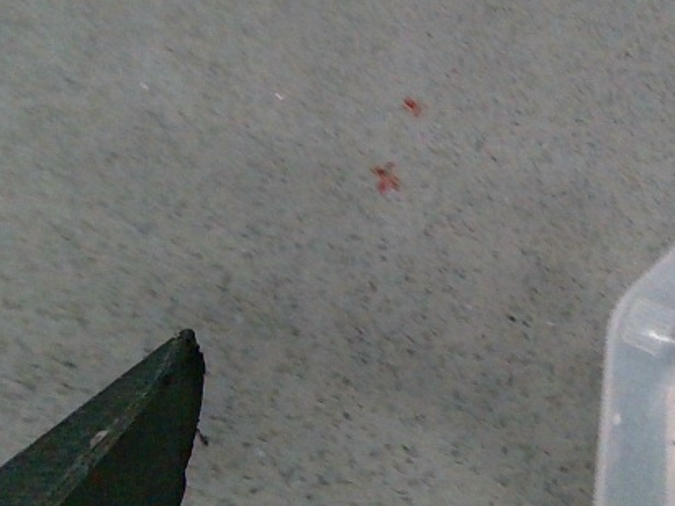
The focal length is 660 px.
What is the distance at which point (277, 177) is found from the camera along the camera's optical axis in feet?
1.003

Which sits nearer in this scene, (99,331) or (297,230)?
(99,331)

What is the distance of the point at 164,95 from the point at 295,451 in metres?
0.194

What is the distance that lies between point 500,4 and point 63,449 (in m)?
0.360

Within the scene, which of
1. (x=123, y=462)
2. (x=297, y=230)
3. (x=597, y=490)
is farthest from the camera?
(x=297, y=230)

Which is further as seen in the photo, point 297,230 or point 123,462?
point 297,230

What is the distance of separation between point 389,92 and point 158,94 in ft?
0.385

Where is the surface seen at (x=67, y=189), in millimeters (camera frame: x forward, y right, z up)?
(309, -121, 29)

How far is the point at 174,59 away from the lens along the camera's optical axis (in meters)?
0.354

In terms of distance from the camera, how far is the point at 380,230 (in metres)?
0.286

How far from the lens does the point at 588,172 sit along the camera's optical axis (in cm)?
29.6

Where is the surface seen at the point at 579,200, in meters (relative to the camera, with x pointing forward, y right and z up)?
(0.288, 0.110, 0.024)

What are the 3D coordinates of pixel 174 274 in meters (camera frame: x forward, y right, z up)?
(0.281, -0.067, -0.008)

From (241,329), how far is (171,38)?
18.5 cm

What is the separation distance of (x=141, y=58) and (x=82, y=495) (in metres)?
0.320

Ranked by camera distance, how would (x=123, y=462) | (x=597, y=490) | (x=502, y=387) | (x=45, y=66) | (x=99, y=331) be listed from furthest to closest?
(x=45, y=66), (x=99, y=331), (x=502, y=387), (x=597, y=490), (x=123, y=462)

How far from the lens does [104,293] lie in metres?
0.278

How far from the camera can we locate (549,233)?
279mm

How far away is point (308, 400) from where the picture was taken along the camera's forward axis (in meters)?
0.247

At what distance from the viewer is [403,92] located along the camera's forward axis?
332 millimetres

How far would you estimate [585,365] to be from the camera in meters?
0.246

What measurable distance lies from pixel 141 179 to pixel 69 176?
3.3cm

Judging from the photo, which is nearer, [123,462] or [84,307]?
[123,462]
